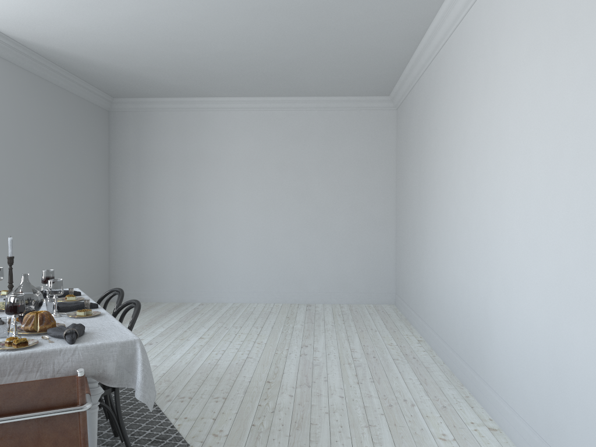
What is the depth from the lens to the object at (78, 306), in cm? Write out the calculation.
Edges: (57, 307), (98, 306)
True size across the line of sight ≈ 25.8 cm
Size in pixels = √((98 − 57)² + (307 − 306)²) = 41 px
Focal length ≈ 520 px
Distance from the camera = focal length × true size / size in pixels = 520 × 25.8 / 41 = 327.2 cm
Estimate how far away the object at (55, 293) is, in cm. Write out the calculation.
Edges: (52, 279), (54, 318)
True size across the line of sight ≈ 22.4 cm
Size in pixels = √((54 − 52)² + (318 − 279)²) = 39 px
Distance from the camera = focal length × true size / size in pixels = 520 × 22.4 / 39 = 298.7 cm
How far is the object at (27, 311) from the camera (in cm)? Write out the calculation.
Edges: (19, 321), (36, 305)
True size across the line of sight ≈ 12.4 cm
Size in pixels = √((36 − 19)² + (321 − 305)²) = 23 px
Distance from the camera = focal length × true size / size in pixels = 520 × 12.4 / 23 = 280.3 cm
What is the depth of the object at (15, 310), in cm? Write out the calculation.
Edges: (15, 293), (15, 336)
True size across the line of sight ≈ 20.3 cm
Size in pixels = 336 − 293 = 43 px
Distance from the camera = focal length × true size / size in pixels = 520 × 20.3 / 43 = 245.5 cm
